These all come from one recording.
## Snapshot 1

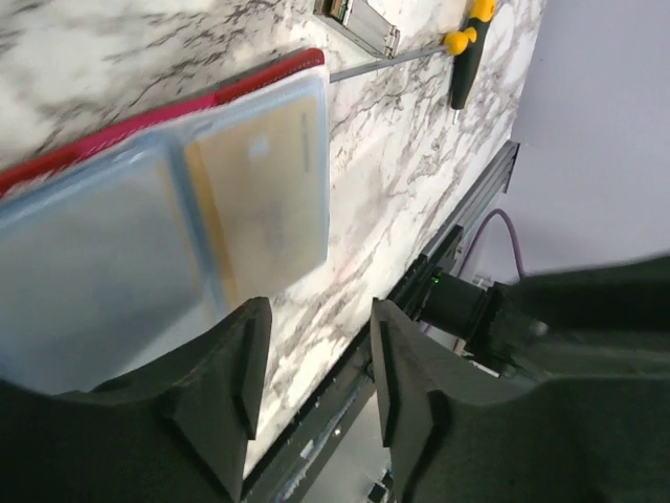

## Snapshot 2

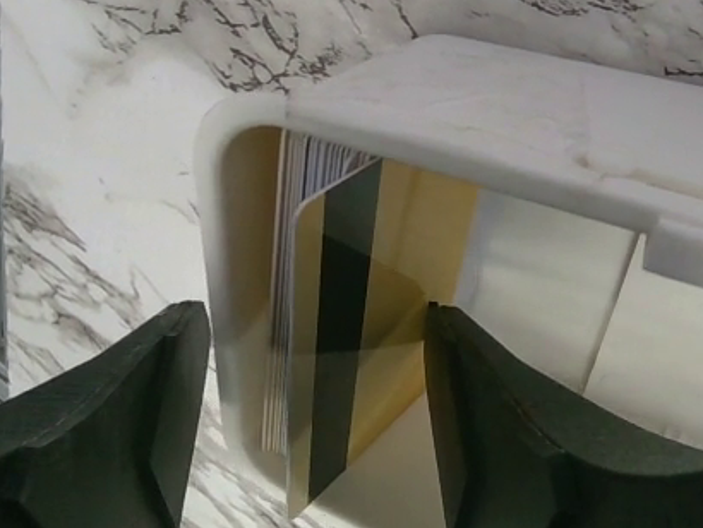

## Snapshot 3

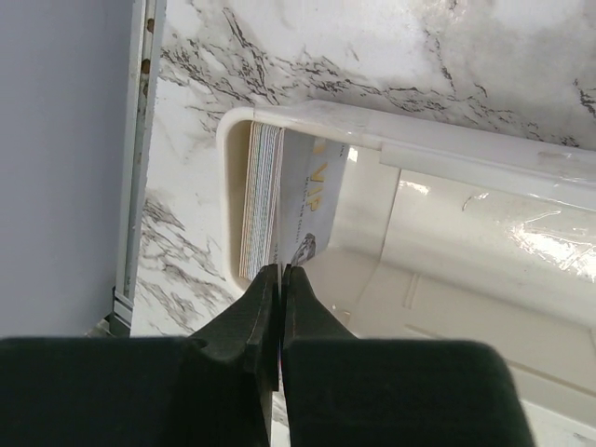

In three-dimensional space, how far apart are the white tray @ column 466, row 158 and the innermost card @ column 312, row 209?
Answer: Estimated: 83 mm.
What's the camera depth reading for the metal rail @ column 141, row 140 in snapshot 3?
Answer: Close to 283 mm.
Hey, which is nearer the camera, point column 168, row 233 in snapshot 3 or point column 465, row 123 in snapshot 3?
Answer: Pretty sure it's point column 465, row 123 in snapshot 3.
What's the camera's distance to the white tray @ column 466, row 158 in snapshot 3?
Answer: It's 115 mm away.
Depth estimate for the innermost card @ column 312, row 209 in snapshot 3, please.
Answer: I'd say 183 mm.
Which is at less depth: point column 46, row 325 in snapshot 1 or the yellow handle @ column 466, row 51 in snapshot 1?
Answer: Point column 46, row 325 in snapshot 1 is closer.
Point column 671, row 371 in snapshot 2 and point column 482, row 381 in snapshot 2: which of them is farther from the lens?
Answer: My answer is point column 671, row 371 in snapshot 2.
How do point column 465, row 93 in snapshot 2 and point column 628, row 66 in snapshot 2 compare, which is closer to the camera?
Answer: The closer one is point column 465, row 93 in snapshot 2.
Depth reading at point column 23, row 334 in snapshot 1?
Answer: It's about 100 mm away.
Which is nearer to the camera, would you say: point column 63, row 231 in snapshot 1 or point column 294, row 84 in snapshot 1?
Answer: Point column 63, row 231 in snapshot 1 is the nearer one.
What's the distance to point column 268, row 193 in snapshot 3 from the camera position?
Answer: The camera is 151 mm from point column 268, row 193 in snapshot 3.
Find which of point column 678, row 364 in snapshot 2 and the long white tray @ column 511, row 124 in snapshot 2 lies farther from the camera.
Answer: Point column 678, row 364 in snapshot 2 is further away.
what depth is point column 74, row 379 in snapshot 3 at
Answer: 31 mm.
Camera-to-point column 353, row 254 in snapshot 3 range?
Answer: Around 214 mm.
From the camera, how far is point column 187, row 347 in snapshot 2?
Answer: Looks like 130 mm.
